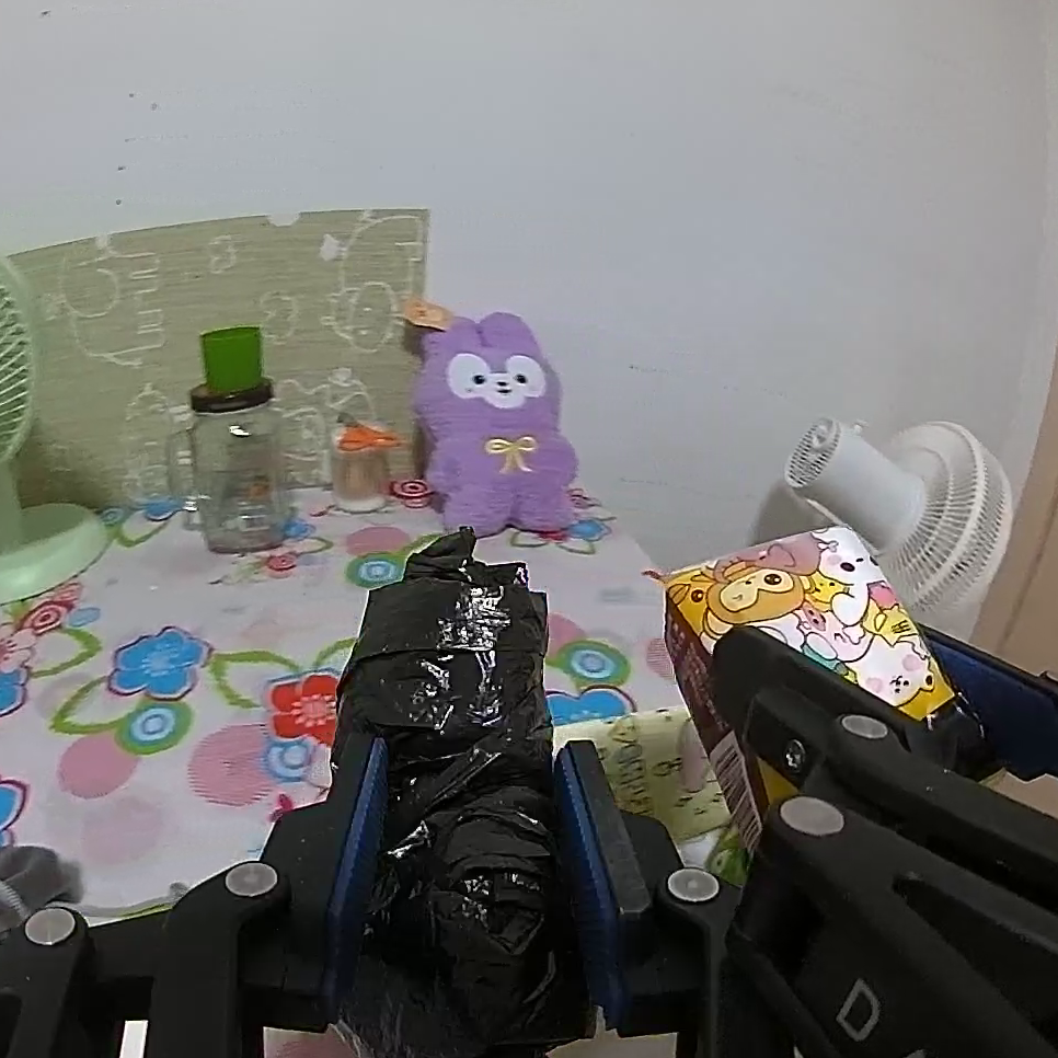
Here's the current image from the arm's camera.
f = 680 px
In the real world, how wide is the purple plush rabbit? 0.117 m.
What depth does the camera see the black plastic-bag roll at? 0.086 m.
